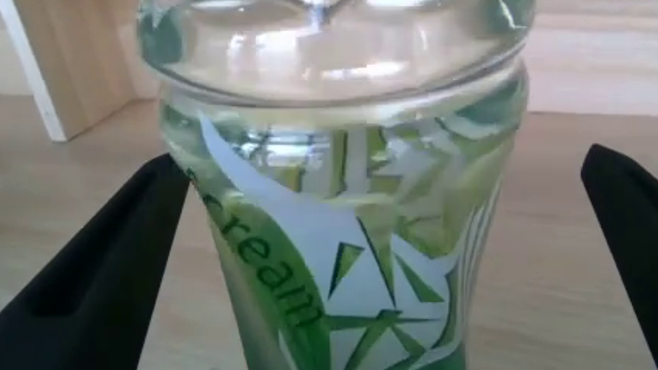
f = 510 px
distance camera to the spot at (600, 339) (centimeters) ... 23.4
distance camera to the spot at (82, 87) (centimeters) ... 50.1
distance camera to the spot at (67, 324) (centimeters) ... 7.7
distance camera to the spot at (647, 153) (centimeters) ... 35.8
distance camera to the spot at (570, 191) (centimeters) ... 33.2
distance camera to the spot at (655, 316) (centimeters) ... 9.2
